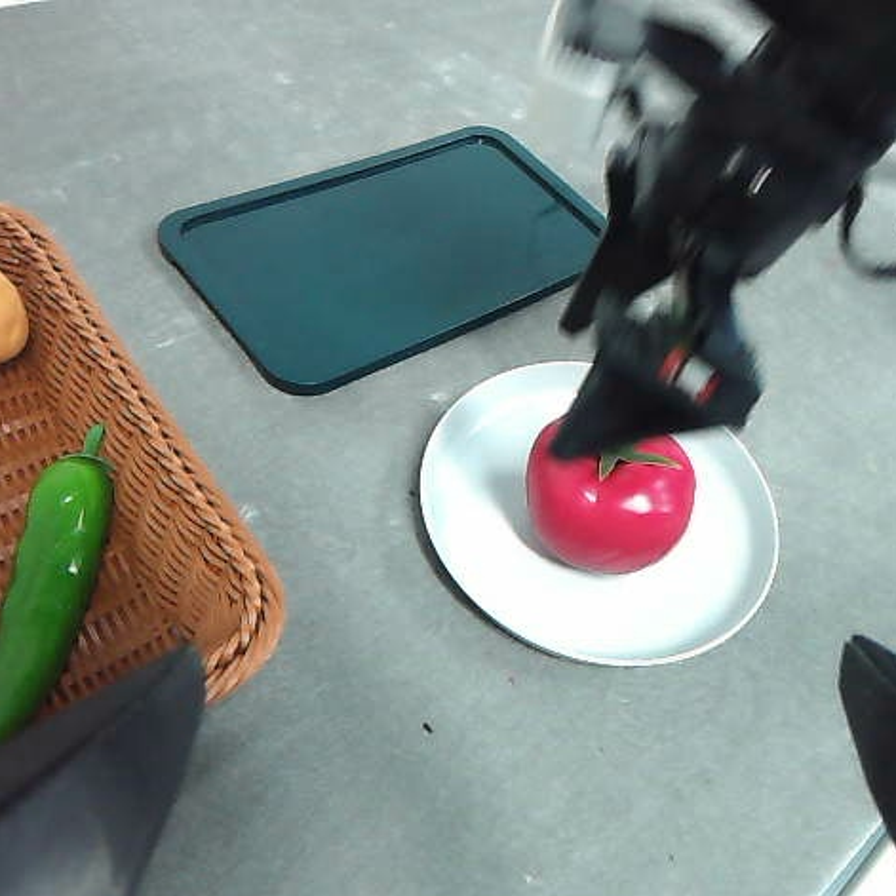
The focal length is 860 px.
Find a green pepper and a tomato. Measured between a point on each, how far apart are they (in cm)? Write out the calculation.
Green pepper: pixel (35, 590), depth ≈ 33.8 cm
Tomato: pixel (611, 503), depth ≈ 38.6 cm
Difference across the image ≈ 23.1 cm
Depth difference = 38.6 − 33.8 = 4.8 cm
Distance = √(difference across the image² + depth difference²) = √(23.1² + 4.8²) = 23.6 cm
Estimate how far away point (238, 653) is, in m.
0.312
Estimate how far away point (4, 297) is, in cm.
40.3
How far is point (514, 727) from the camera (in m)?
0.380
